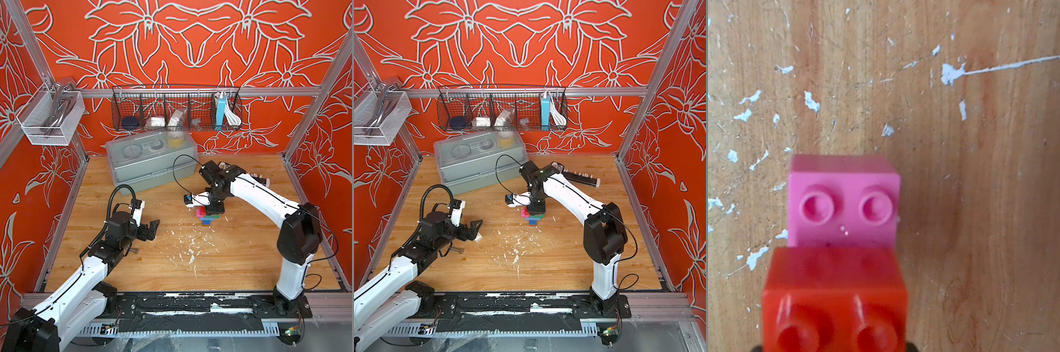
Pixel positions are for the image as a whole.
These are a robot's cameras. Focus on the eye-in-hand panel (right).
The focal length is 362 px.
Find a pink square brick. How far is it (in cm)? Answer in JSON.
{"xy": [843, 202], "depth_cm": 9.2}
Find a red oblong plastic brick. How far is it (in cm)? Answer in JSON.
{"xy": [833, 291], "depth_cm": 7.6}
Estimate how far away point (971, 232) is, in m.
0.22
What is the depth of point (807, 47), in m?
0.18
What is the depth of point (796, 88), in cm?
18.8
